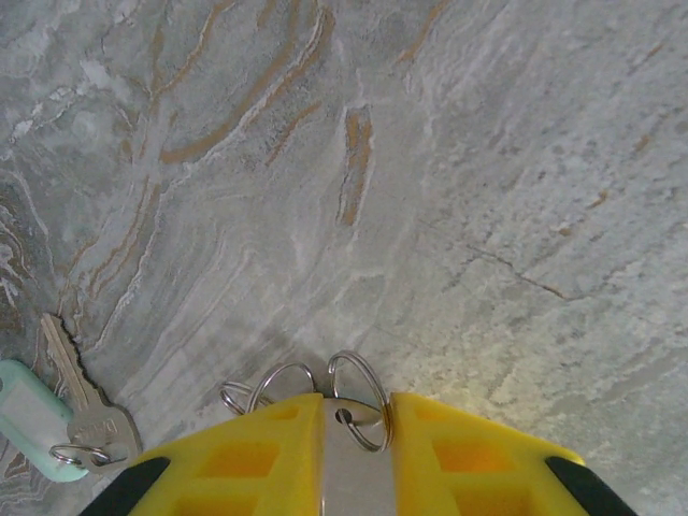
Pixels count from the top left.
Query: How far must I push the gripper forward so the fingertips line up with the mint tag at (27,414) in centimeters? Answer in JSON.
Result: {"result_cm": 3.2}
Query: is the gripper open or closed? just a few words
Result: mostly closed, narrow gap
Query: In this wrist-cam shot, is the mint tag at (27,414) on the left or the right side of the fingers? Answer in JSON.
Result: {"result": "left"}
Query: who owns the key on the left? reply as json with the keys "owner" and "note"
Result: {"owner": null, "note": "can't tell who owns it from the photo"}
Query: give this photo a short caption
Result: yellow gripper and keys on marbled stone
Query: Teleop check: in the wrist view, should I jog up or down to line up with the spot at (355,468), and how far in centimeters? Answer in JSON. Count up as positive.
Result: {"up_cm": -2.1}
